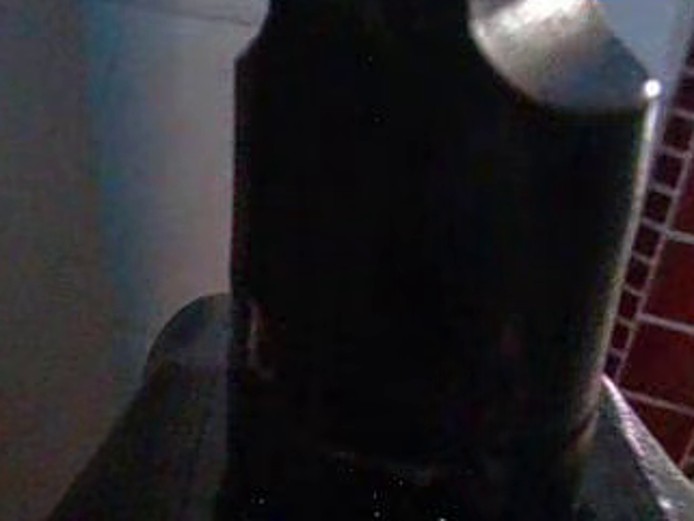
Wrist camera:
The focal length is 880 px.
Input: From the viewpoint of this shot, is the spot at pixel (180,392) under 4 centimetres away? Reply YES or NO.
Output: NO
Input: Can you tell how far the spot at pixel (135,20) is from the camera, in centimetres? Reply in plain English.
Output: Measured from the camera, the spot at pixel (135,20) is 49.9 centimetres away.
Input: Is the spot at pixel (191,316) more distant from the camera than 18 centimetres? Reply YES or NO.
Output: NO
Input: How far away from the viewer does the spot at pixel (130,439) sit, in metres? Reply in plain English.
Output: The spot at pixel (130,439) is at a depth of 0.067 metres.
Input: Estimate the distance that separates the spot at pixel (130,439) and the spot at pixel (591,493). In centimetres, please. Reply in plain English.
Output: From the spot at pixel (130,439) to the spot at pixel (591,493) it is 3.4 centimetres.
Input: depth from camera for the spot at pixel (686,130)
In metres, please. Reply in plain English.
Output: The z-distance from the camera to the spot at pixel (686,130) is 0.414 metres.
